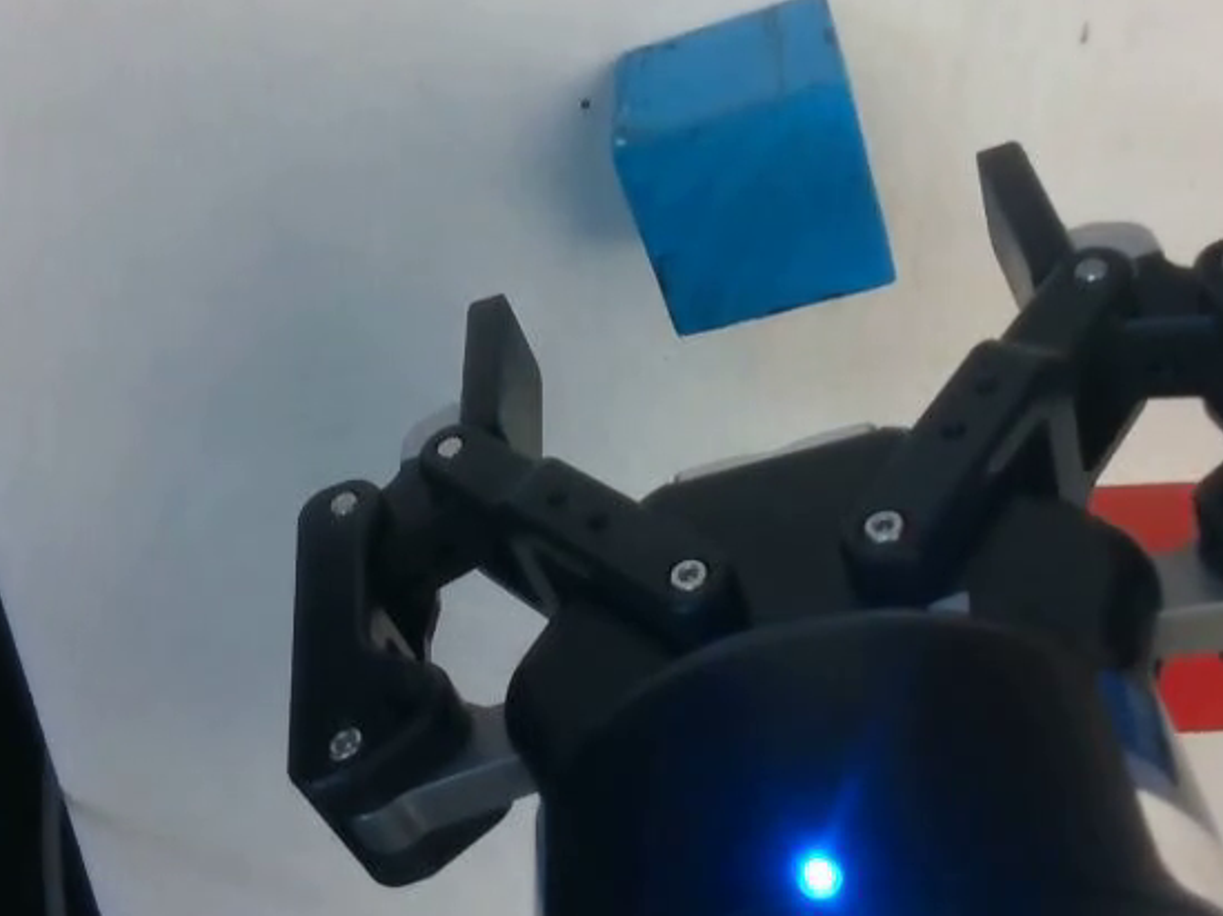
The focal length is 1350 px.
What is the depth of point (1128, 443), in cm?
37.5
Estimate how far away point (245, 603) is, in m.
0.429
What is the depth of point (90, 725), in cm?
46.8
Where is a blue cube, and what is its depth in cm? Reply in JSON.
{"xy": [739, 145], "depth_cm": 27.2}
